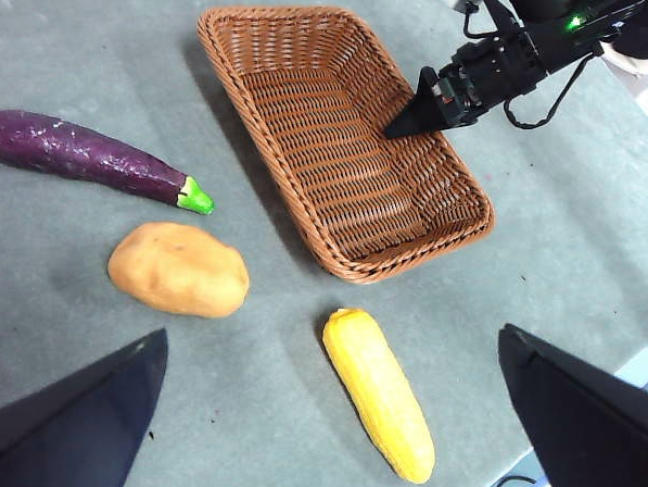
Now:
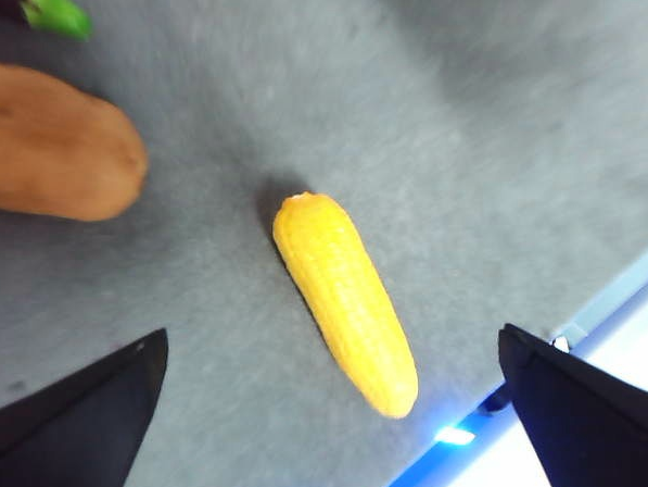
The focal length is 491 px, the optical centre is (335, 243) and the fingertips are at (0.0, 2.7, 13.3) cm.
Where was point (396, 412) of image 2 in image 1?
[419, 477]
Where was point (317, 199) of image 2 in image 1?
[354, 311]
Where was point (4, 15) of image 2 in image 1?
[163, 200]
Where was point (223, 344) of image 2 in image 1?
[288, 417]
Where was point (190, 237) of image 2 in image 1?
[266, 339]
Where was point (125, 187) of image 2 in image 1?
[238, 295]
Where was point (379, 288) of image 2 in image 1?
[400, 374]
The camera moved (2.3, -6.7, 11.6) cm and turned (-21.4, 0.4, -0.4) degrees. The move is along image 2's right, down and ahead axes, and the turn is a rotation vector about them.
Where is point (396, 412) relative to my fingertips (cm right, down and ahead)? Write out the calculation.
Same point in image 1: (419, 477)
Lens distortion: small
Without the rotation = (419, 477) rotated by (21.4, -0.4, 0.4) degrees = (407, 278)
Shift in y = 278 - 412 = -134 px
Pixels from centre = 278 - 243 = 35 px
Depth = (focal length × move down - pixels from centre × move ahead) / shift = (491 × (-6.7) - 35 × 11.6) / (-134) = (-3289.7 - 406) / (-134) = -3695.7 / (-134) = 27.6 cm
Right of the camera = (x - centre x) × depth / focal length = (396 - 335) × 27.6 / 491 = 3.4 cm
Down from the camera = (y - centre y) × depth / focal length = (412 - 243) × 27.6 / 491 = 9.5 cm
From the fingertips = (right, down, depth) - fingertips = (3.4, 9.5, 27.6) - (0.0, 2.7, 13.3) = (3.4, 6.8, 14.3) cm
Between the fingers? no
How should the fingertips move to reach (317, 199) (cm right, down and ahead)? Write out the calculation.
Same point in image 1: (354, 311)
Lens distortion: small
Without the rotation = (354, 311) rotated by (21.4, -0.4, 0.4) degrees = (351, 125)
Shift in y = 125 - 199 = -74 px
Pixels from centre = 125 - 243 = -118 px
Depth = (focal length × move down - pixels from centre × move ahead) / shift = (491 × (-6.7) - (-118) × 11.6) / (-74) = (-3289.7 - (-1368.8)) / (-74) = -1920.9 / (-74) = 26.0 cm
Right of the camera = (x - centre x) × depth / focal length = (317 - 335) × 26.0 / 491 = -1.0 cm
Down from the camera = (y - centre y) × depth / focal length = (199 - 243) × 26.0 / 491 = -2.3 cm
From the fingertips = (right, down, depth) - fingertips = (-1.0, -2.3, 26.0) - (0.0, 2.7, 13.3) = (-1.0, -5.0, 12.7) cm
Between the fingers? no
